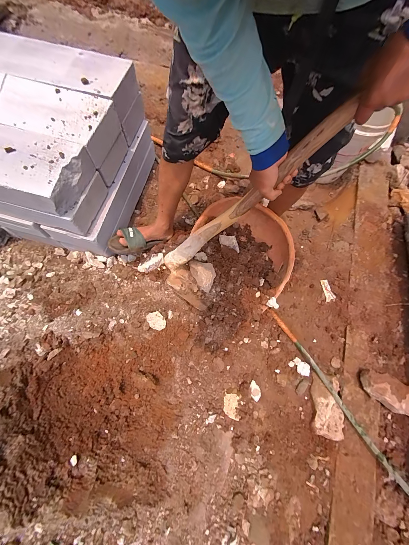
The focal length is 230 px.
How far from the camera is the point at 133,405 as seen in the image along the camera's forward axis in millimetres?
773

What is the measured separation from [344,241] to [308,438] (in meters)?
0.906

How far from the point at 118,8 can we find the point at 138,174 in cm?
191.3

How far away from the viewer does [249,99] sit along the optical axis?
0.374 meters

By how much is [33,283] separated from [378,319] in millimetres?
1445

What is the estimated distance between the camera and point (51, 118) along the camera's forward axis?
693 millimetres

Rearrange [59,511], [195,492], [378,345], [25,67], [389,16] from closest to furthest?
[389,16], [59,511], [195,492], [25,67], [378,345]

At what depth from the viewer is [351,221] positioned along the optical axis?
4.002ft

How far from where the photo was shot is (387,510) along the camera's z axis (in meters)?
0.807

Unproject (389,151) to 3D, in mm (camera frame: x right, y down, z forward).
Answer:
(1073, -704, 1326)

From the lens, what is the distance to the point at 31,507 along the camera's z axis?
511mm

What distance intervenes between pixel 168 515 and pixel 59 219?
0.883 meters

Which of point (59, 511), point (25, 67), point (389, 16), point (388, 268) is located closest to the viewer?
point (389, 16)

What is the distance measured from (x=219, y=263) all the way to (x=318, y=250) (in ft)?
1.974

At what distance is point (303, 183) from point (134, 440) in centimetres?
91.8

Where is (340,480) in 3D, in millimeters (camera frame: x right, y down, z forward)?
(497, 758, 831)

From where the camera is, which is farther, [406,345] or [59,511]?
[406,345]

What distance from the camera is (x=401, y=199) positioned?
1.244 metres

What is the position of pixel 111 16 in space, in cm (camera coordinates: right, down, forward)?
(-74.2, -204.1, 181.9)

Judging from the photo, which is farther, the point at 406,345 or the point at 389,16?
the point at 406,345

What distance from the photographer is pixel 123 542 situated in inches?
20.98

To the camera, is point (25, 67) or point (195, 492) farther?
point (25, 67)

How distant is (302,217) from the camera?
1.202 meters
